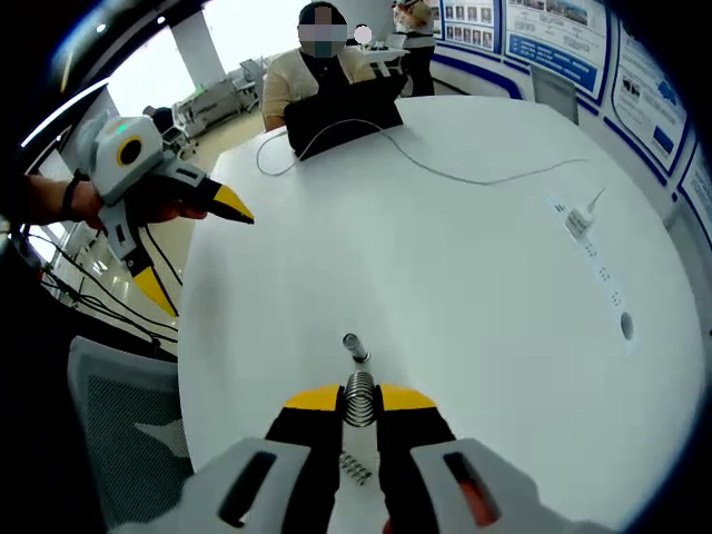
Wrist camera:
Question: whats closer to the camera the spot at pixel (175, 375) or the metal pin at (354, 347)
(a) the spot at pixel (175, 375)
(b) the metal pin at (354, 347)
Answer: b

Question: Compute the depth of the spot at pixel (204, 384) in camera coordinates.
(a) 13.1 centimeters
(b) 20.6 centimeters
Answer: b

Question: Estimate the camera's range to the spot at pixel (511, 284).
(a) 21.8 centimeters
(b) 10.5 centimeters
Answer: a

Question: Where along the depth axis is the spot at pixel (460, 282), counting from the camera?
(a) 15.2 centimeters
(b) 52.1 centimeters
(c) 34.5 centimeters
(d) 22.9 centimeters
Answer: d

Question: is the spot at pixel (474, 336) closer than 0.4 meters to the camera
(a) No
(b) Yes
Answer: b

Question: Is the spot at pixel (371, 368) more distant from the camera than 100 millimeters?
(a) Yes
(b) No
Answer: a

